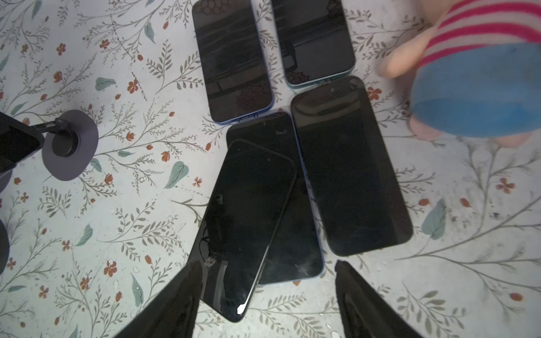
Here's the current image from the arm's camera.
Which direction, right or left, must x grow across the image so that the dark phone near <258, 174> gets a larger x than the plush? Left.
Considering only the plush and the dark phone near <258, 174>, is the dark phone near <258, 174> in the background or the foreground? The background.
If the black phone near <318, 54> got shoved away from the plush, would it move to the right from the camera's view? No.
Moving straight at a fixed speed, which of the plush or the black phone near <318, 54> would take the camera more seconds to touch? The black phone.
